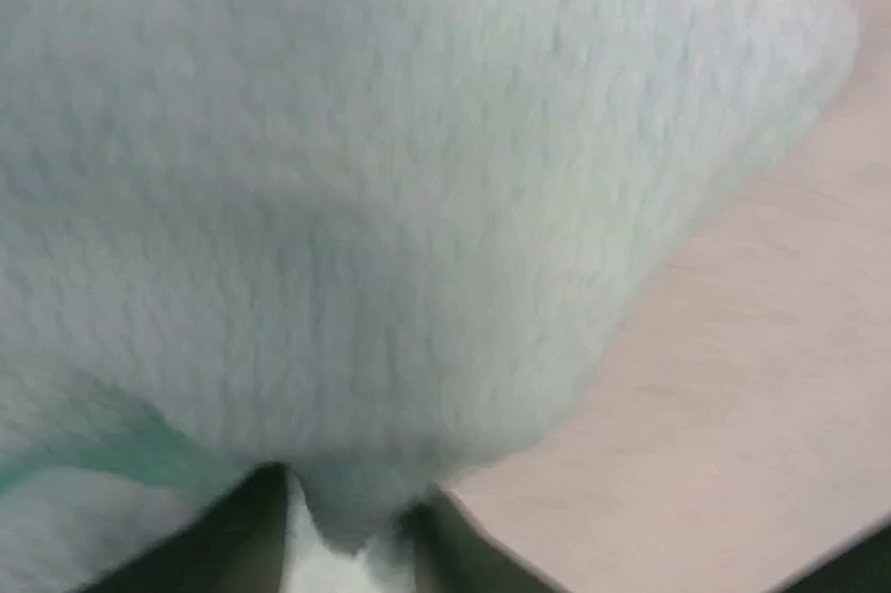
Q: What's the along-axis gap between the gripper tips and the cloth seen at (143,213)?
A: ~1.6 centimeters.
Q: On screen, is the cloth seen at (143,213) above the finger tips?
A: Yes.
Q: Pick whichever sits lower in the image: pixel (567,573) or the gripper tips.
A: Pixel (567,573).
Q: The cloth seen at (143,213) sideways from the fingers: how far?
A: 3.2 centimeters to the left.
